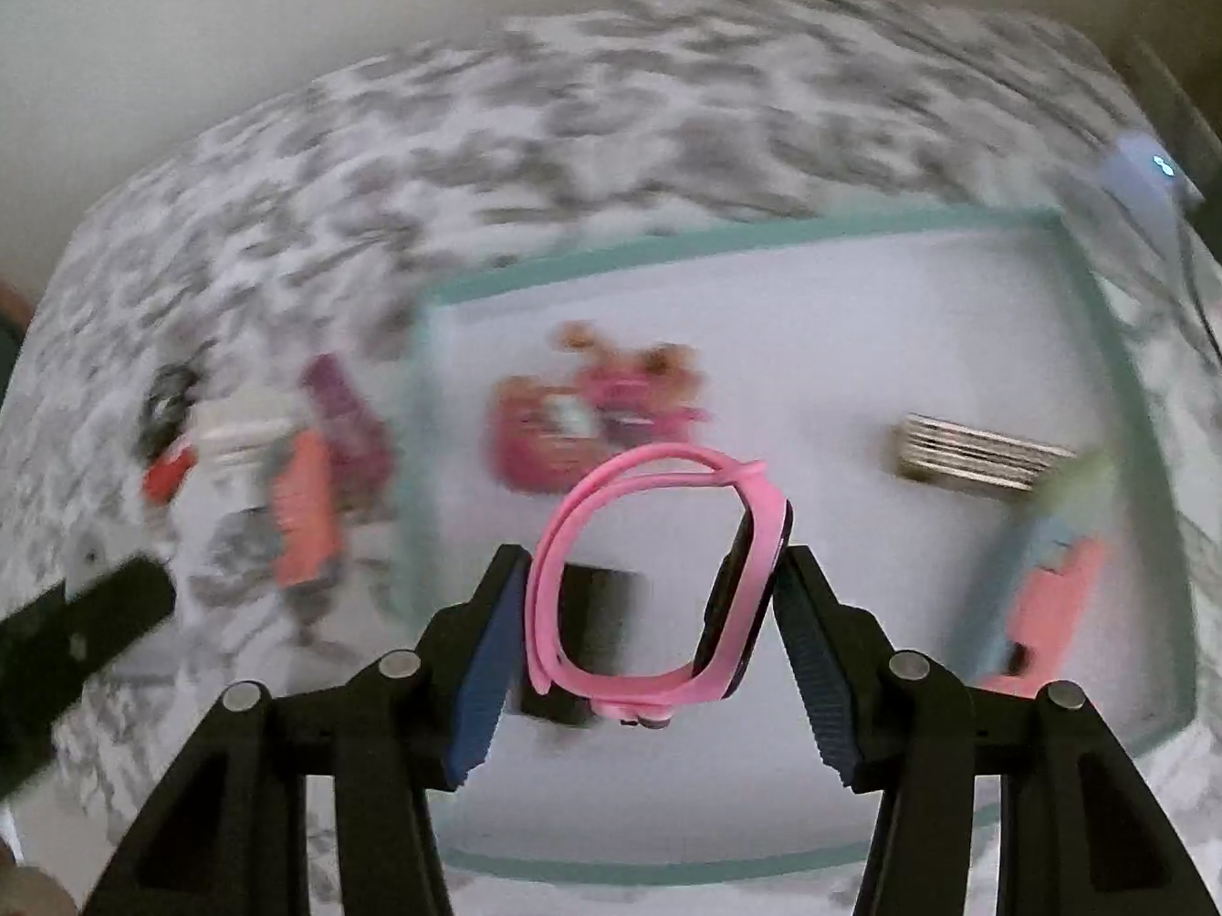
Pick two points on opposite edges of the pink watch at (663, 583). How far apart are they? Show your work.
Actual span ≈ 4.8 cm
Edge pixels: (538, 544), (763, 615)
Apparent span = sqrt((763 - 538)^2 + (615 - 544)^2) = 236 px
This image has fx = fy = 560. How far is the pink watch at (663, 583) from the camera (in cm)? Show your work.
Distance = focal length * actual span / apparent span = 560 * 4.8 / 236 = 11.4 cm
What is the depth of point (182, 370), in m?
0.263
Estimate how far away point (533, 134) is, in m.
0.296
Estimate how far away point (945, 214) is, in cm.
20.4
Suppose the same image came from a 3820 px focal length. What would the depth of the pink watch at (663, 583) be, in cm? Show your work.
Distance = focal length * actual span / apparent span = 3820 * 4.8 / 236 = 77.7 cm
